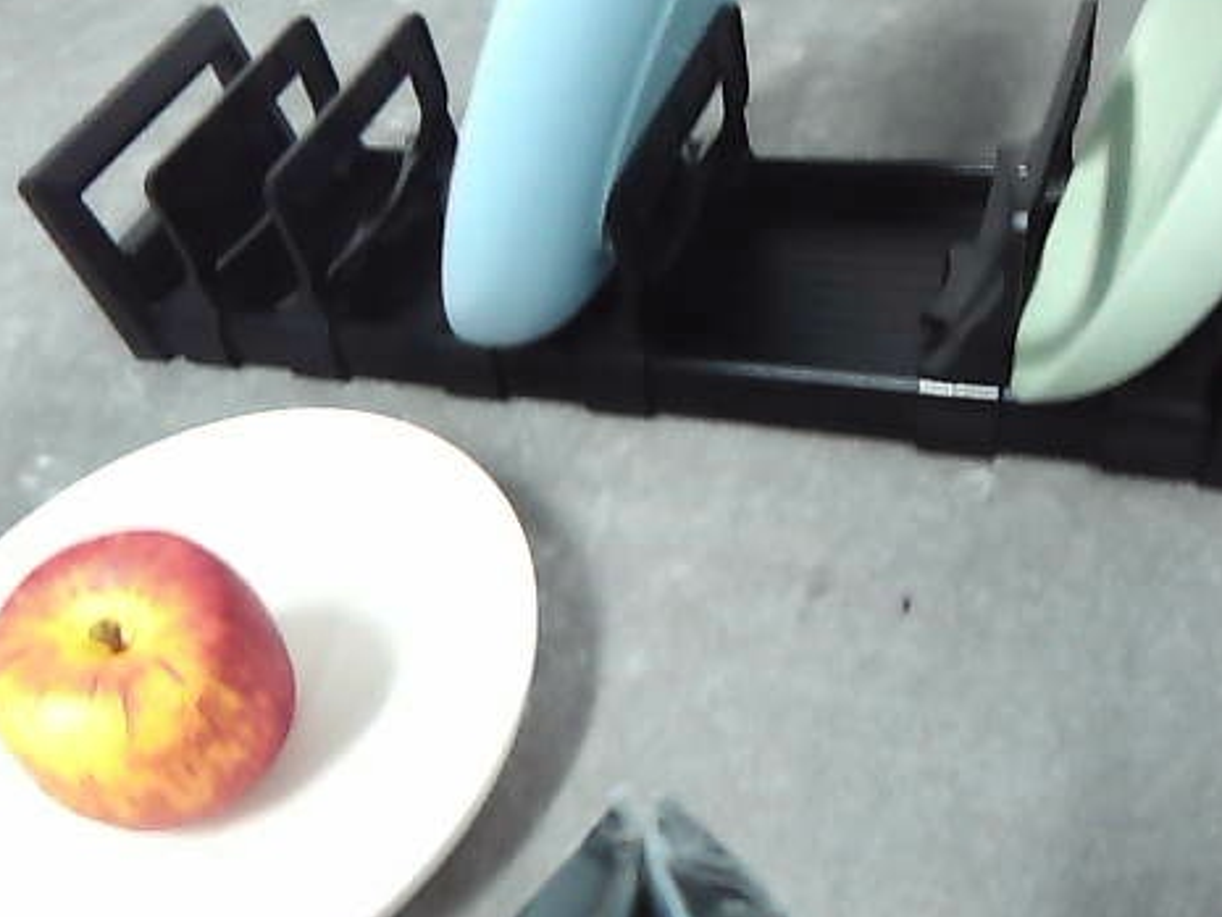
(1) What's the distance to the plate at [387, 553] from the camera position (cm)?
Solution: About 36.1 cm.
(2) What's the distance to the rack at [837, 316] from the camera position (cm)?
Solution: About 38.5 cm.
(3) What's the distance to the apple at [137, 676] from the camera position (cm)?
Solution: About 27.5 cm.
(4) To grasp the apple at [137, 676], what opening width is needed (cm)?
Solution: About 7.5 cm.
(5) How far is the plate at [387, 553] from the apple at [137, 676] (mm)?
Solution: About 100 mm.
